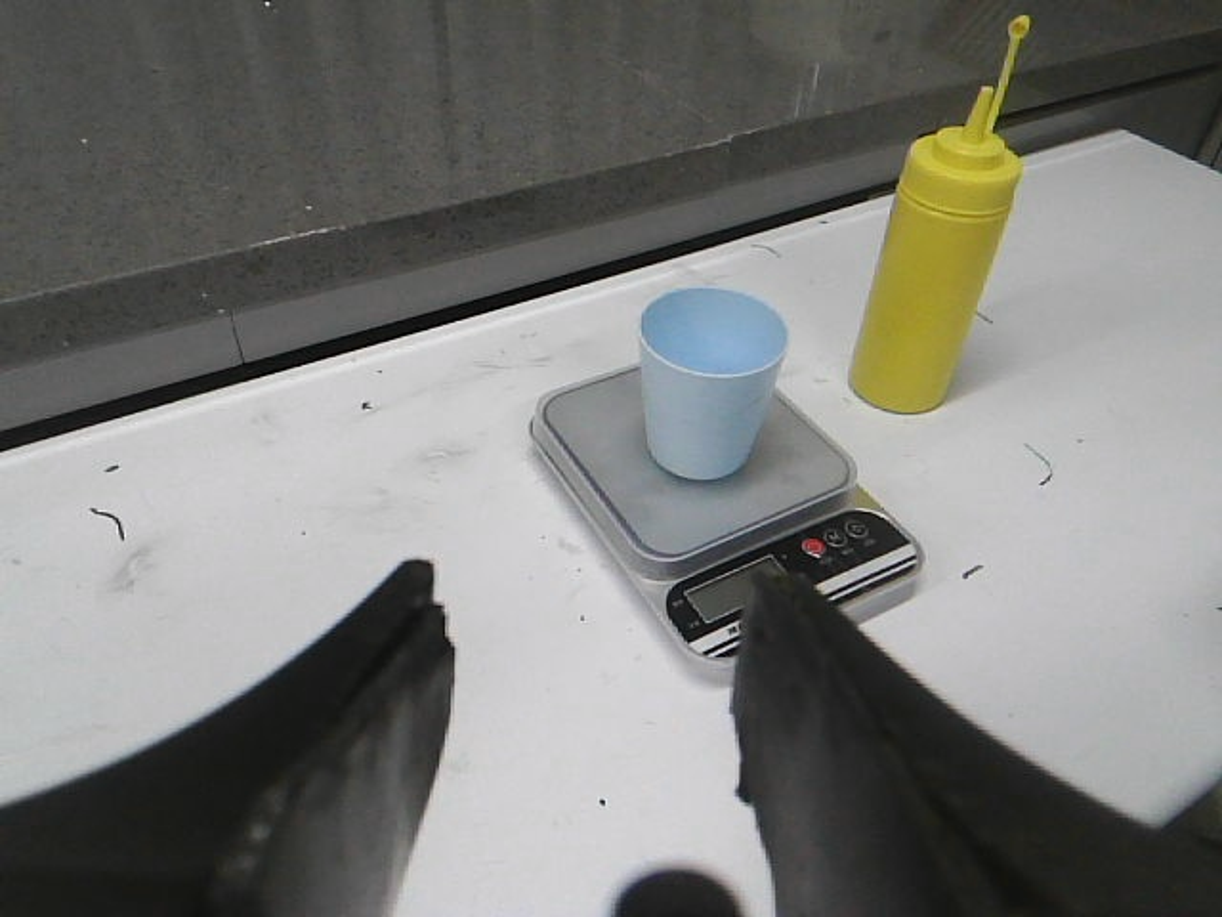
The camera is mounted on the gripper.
With the gripper opened to 40 millimetres, will the cup at (711, 342) fit between the fingers?
A) Yes
B) No
Answer:
B)
Please give distance of the bottle at (961, 172) from the cup at (711, 342).
A) 162 millimetres
B) 92 millimetres
Answer:
A)
Roughly how long would you say the cup at (711, 342) is?
A) 50 millimetres
B) 100 millimetres
C) 200 millimetres
Answer:
B)
